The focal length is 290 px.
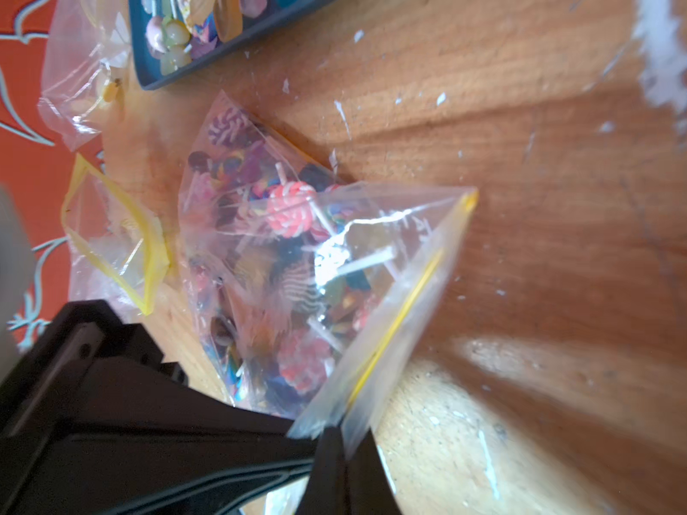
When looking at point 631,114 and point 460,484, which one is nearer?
point 631,114

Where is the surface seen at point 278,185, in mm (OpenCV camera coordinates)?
(-31, -32, 134)

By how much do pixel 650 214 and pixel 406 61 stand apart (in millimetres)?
82

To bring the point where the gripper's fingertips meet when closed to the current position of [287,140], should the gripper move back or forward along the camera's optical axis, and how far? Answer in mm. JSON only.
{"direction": "forward", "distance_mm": 51}

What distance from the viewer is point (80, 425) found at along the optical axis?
0.095m

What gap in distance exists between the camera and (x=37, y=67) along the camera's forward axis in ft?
1.681

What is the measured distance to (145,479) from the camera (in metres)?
0.087

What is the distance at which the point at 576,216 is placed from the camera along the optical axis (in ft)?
0.243

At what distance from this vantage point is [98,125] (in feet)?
1.297

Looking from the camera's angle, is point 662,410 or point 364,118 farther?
point 364,118

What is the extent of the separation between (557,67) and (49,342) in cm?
17.8

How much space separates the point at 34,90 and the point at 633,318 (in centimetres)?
82.0

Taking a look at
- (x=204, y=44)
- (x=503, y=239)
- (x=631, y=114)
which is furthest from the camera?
(x=204, y=44)

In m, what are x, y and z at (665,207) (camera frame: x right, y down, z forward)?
(0.072, -0.010, 0.063)

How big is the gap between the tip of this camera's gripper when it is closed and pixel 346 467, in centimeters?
2.7

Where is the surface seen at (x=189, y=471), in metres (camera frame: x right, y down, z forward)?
(-0.047, 0.061, 0.090)

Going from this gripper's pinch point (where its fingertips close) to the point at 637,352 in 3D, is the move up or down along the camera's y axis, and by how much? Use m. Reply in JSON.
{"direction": "up", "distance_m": 0.027}

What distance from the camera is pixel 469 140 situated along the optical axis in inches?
3.53

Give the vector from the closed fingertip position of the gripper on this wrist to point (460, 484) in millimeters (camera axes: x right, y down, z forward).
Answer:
(41, 30, 11)

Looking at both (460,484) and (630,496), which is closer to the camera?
(630,496)

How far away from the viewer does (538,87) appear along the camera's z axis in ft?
0.248

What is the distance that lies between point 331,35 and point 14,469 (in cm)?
17.3

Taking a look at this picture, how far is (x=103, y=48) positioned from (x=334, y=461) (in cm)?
46.0

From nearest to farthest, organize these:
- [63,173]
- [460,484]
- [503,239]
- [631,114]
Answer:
[631,114] < [503,239] < [460,484] < [63,173]

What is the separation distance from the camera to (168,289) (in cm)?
35.5

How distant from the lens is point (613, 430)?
0.074 meters
